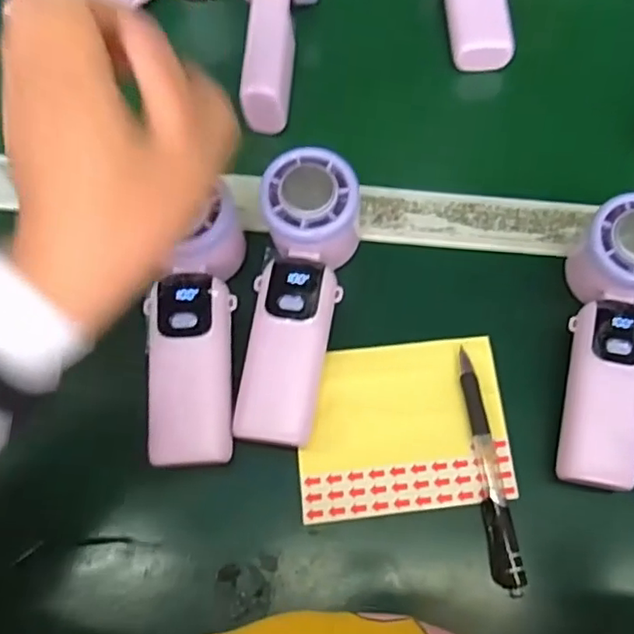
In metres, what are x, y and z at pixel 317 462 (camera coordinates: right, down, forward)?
(0.001, 0.084, 0.345)

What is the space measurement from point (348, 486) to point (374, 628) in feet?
0.319

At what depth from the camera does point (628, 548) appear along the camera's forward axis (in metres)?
0.465

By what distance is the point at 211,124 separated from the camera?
0.276 metres

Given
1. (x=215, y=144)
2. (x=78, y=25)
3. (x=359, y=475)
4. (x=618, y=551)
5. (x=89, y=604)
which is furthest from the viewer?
(x=618, y=551)

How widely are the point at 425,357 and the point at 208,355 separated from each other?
12.5 cm

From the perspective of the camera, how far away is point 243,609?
31.4 centimetres

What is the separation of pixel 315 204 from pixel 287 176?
2.3cm

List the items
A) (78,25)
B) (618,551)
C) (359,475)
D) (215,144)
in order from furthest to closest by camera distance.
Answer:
1. (618,551)
2. (359,475)
3. (215,144)
4. (78,25)

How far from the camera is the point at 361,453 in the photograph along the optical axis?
347mm

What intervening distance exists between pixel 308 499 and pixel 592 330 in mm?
186

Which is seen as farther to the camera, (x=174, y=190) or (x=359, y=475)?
(x=359, y=475)

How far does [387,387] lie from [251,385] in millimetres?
79

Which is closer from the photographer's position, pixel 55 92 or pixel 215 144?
pixel 55 92

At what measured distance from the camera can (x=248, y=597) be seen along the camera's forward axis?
316 mm

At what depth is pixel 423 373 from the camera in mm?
362

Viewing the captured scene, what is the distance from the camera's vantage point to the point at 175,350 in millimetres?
348

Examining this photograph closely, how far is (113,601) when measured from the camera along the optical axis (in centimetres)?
38.8

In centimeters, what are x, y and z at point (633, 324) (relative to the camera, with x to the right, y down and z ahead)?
(17.9, 0.4, 32.6)

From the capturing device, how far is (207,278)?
1.172 feet

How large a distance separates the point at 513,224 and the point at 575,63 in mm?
534

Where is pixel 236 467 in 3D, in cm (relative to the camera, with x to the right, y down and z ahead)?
(-5.3, 10.6, 42.4)

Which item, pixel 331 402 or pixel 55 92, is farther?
pixel 331 402
